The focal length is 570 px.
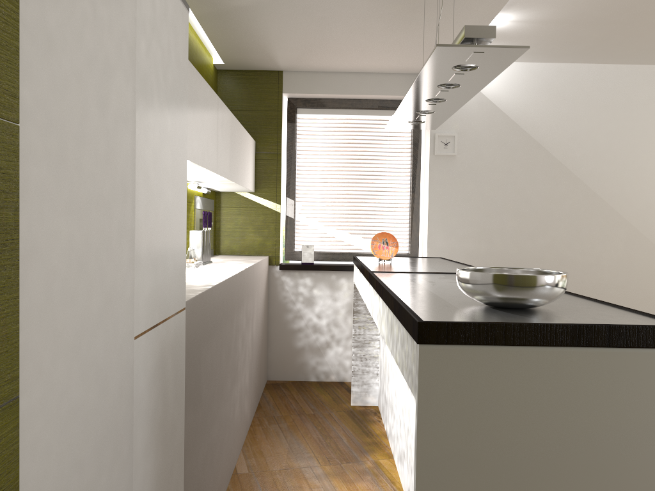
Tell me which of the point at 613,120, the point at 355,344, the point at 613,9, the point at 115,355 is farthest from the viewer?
the point at 613,120

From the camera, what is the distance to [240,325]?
10.7ft

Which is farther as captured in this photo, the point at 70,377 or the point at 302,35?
the point at 302,35

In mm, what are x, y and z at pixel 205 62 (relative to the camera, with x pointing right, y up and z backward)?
(-936, 1401, -4336)

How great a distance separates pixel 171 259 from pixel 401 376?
173 centimetres

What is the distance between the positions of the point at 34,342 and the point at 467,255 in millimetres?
4215

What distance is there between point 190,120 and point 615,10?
2.82m

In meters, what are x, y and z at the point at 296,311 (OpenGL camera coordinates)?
(-0.27, -0.57, -4.91)

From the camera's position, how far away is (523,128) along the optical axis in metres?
4.76

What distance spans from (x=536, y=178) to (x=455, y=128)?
2.62ft

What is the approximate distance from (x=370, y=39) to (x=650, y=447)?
3298mm

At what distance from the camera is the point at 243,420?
347 cm

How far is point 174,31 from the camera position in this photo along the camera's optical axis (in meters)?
1.73

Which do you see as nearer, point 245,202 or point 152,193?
point 152,193

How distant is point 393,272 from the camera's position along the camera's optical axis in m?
2.79

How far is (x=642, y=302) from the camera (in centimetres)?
482

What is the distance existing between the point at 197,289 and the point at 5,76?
5.06ft

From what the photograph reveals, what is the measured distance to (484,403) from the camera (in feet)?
4.40

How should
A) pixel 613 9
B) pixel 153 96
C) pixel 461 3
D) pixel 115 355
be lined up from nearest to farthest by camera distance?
pixel 115 355 < pixel 153 96 < pixel 461 3 < pixel 613 9

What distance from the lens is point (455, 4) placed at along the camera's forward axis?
10.9ft

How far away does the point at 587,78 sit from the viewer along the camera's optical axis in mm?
4747

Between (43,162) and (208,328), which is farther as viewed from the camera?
(208,328)

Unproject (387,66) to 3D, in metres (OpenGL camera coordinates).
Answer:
(0.49, 1.46, -4.65)
